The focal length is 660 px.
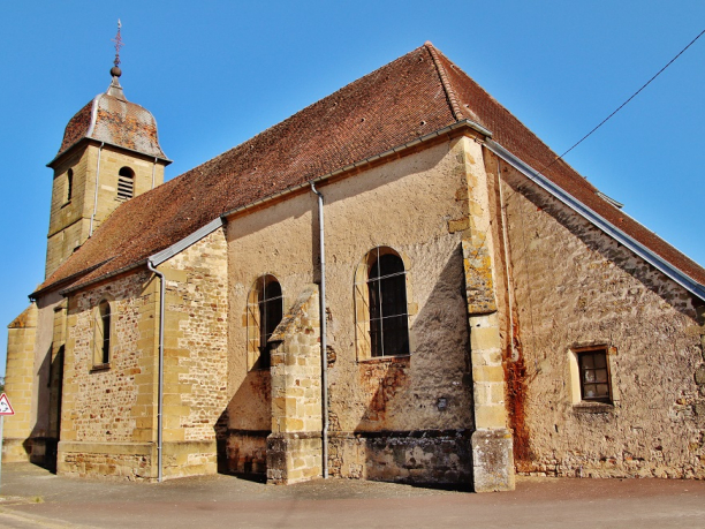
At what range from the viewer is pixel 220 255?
15.2m

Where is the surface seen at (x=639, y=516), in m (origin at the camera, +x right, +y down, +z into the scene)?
(2.98, 2.62, 6.92)

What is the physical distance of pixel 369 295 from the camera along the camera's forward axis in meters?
12.2

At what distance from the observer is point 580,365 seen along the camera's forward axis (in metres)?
10.4

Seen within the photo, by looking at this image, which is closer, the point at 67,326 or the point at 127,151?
the point at 67,326

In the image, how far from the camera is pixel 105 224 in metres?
22.9

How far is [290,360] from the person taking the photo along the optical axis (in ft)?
39.1

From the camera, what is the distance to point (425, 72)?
543 inches

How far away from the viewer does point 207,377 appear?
1425 cm

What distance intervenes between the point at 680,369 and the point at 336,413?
5.73 metres

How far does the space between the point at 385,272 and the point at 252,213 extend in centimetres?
407

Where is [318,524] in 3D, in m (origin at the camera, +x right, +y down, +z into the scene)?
(-0.39, 3.00, 7.60)

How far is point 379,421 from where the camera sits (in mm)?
11417

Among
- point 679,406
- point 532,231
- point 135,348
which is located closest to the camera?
point 679,406

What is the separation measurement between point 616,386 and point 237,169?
11067 millimetres

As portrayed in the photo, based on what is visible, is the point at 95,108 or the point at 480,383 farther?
the point at 95,108

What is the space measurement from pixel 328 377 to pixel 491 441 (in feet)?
12.1

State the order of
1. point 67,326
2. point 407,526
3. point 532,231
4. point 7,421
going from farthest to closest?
1. point 7,421
2. point 67,326
3. point 532,231
4. point 407,526

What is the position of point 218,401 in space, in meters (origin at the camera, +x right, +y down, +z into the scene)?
(-2.92, 2.98, 14.32)

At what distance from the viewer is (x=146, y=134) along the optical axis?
2566 centimetres

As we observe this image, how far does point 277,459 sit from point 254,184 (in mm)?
6675

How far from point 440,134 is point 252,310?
5811 millimetres

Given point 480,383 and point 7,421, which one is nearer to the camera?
point 480,383
